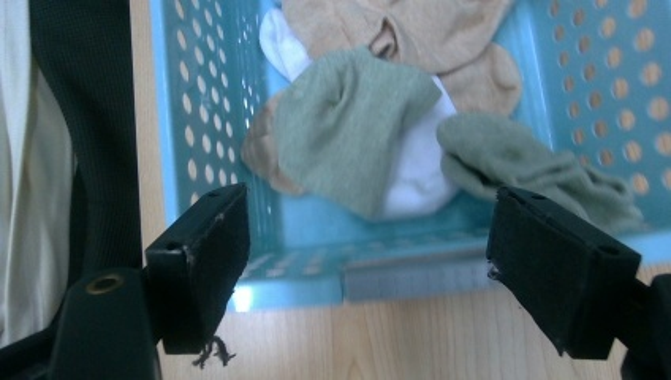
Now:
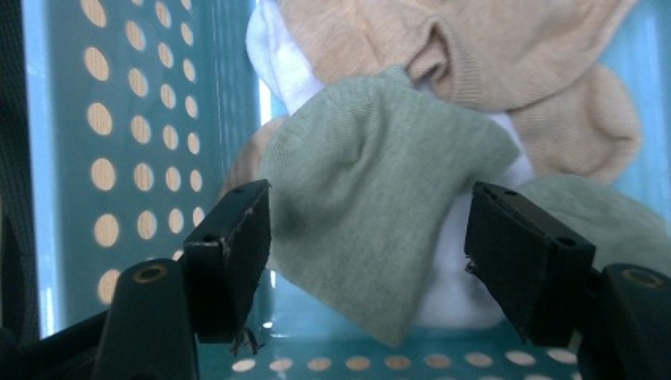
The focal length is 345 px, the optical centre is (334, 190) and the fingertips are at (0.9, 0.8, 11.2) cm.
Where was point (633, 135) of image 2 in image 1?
[516, 85]
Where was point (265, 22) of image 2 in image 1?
[273, 24]
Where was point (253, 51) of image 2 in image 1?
[265, 44]
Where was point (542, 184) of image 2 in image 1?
[462, 117]
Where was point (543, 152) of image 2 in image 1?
[465, 102]
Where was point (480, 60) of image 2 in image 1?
[416, 41]
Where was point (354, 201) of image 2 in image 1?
[339, 127]
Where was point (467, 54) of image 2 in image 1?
[408, 37]
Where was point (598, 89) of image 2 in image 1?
[496, 60]
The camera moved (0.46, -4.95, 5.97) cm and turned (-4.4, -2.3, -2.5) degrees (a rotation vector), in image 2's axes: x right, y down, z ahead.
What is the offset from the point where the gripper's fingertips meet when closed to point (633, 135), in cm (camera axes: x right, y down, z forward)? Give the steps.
Match in image 1: (516, 85)
Lens distortion: small
With the camera's turn undone = (516, 85) rotated by (4.4, 2.3, 2.5) degrees = (545, 61)
Parallax in x = 545 - 633 = -88 px
Pixels from centre = 545 - 334 = 211 px
Depth = (focal length × move right - pixels from centre × move ahead) / parallax = (345 × 0.46 - 211 × 5.97) / (-88) = (158.7 - 1259.67) / (-88) = -1100.97 / (-88) = 12.5 cm
Right of the camera ≈ 11.0 cm
Down from the camera ≈ -2.0 cm
Offset = (right, down, depth) - fingertips = (11.0, -2.0, 12.5) - (0.9, 0.8, 11.2) = (10.1, -2.8, 1.3) cm
Would the fingertips close on that exact spot? no
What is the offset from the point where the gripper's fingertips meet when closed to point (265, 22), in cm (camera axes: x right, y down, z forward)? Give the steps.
Match in image 1: (273, 24)
Lens distortion: small
With the camera's turn undone = (273, 24) rotated by (4.4, 2.3, 2.5) degrees = (293, -11)
Parallax in y = -11 - 22 = -33 px
Pixels from centre = -11 - 190 = -201 px
Depth = (focal length × move down - pixels from centre × move ahead) / parallax = (345 × (-4.95) - (-201) × 5.97) / (-33) = (-1707.75 - (-1199.97)) / (-33) = -507.78 / (-33) = 15.4 cm
Right of the camera = (x - centre x) × depth / focal length = (265 - 334) × 15.4 / 345 = -3.1 cm
Down from the camera = (y - centre y) × depth / focal length = (22 - 190) × 15.4 / 345 = -7.5 cm
Offset = (right, down, depth) - fingertips = (-3.1, -7.5, 15.4) - (0.9, 0.8, 11.2) = (-4.0, -8.3, 4.2) cm
Would the fingertips close on that exact spot? no
